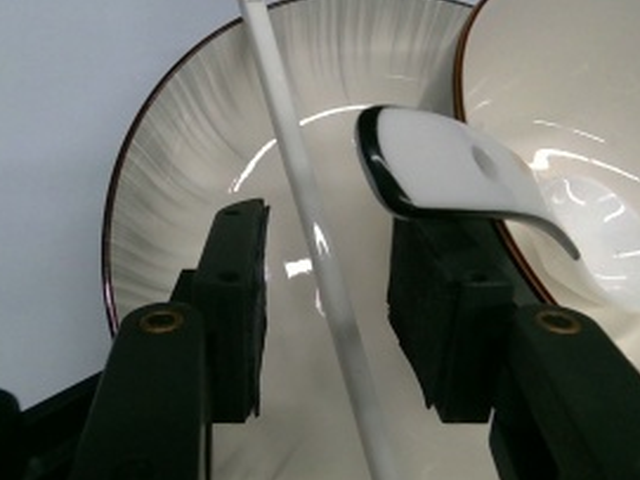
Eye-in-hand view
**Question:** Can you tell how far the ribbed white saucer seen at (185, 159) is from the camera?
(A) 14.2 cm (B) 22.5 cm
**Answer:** A

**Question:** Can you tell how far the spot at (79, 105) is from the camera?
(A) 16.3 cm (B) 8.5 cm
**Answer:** A

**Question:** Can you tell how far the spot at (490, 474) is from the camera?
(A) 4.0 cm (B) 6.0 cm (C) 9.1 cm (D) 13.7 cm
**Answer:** D

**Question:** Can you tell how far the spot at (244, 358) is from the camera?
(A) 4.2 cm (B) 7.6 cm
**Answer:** B

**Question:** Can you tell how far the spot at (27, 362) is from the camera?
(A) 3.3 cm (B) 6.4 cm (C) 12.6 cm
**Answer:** C

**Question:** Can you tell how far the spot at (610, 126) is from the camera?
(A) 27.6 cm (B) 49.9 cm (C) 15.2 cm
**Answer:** C

